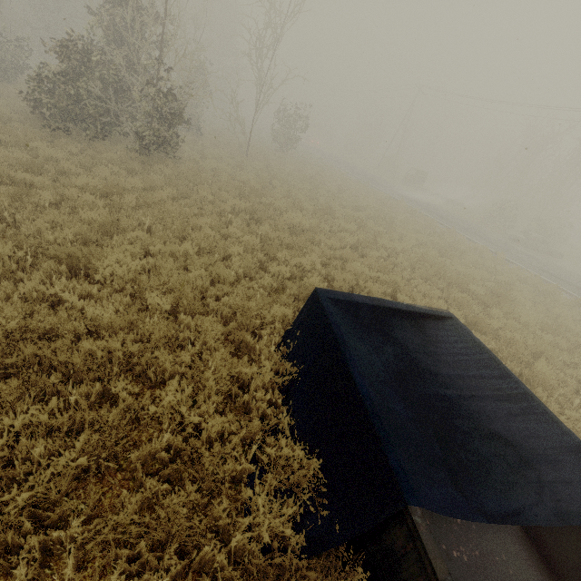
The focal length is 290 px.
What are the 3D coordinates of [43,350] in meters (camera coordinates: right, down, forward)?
(-3.10, 0.76, 3.64)

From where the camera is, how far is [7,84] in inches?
669

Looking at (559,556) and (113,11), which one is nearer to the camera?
(559,556)

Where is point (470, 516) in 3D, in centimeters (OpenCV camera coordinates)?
(170, 213, 274)

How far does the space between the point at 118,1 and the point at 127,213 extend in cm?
1130

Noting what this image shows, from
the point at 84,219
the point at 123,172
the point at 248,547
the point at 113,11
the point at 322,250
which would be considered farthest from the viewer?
the point at 113,11

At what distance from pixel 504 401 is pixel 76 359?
568cm

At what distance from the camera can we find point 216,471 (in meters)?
2.96

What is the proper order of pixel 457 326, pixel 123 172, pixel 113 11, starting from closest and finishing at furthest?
pixel 457 326, pixel 123 172, pixel 113 11

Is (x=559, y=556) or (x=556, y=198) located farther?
(x=556, y=198)

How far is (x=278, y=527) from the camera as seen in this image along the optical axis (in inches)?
108

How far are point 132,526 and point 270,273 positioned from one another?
570 centimetres

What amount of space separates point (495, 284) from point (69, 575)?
46.9 feet

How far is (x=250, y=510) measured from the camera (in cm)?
320

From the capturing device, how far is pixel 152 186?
10289 millimetres

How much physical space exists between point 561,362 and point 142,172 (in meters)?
15.0

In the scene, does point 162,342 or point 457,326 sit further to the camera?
point 457,326

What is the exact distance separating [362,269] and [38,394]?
759 centimetres

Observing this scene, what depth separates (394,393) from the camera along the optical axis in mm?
3695

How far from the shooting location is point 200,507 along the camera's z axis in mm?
3014

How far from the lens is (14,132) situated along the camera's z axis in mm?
10586

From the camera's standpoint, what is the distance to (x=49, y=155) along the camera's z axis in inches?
371

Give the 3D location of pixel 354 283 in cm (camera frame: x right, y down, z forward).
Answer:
(176, -19, 800)
